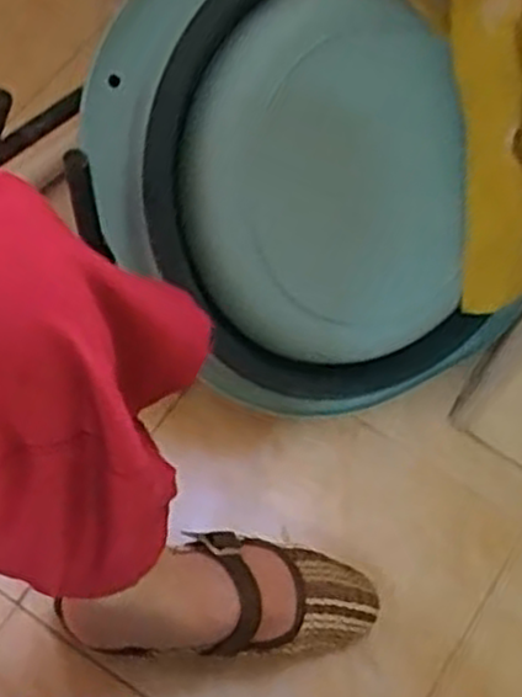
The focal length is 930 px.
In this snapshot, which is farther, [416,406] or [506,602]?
[416,406]

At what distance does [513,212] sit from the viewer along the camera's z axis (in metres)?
0.741

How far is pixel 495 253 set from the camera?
0.769 metres

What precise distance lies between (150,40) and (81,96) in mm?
164

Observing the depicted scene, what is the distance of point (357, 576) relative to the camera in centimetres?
72.2

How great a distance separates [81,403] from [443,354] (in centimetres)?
53.9

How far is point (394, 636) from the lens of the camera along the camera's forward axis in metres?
0.720

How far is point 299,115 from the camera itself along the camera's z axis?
69.4cm

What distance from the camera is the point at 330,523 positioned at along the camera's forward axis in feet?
2.473

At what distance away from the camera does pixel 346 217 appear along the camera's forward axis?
2.416 feet

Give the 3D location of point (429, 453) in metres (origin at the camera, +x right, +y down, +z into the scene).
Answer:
(0.140, 0.091, 0.803)

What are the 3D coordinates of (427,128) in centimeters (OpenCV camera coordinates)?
(11.3, -14.9, 69.4)

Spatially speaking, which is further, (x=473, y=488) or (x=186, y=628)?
(x=473, y=488)

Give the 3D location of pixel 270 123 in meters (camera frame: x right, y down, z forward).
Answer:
(0.004, -0.158, 0.703)

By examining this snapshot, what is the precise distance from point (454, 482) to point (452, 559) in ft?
0.231

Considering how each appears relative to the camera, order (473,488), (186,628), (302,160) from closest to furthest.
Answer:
1. (186,628)
2. (302,160)
3. (473,488)

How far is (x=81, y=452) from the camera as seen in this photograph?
0.348m

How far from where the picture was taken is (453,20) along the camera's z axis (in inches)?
28.32

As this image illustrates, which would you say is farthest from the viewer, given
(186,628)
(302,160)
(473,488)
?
(473,488)

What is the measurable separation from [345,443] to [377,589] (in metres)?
0.128

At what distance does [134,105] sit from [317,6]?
5.55 inches

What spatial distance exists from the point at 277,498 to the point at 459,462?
0.163m
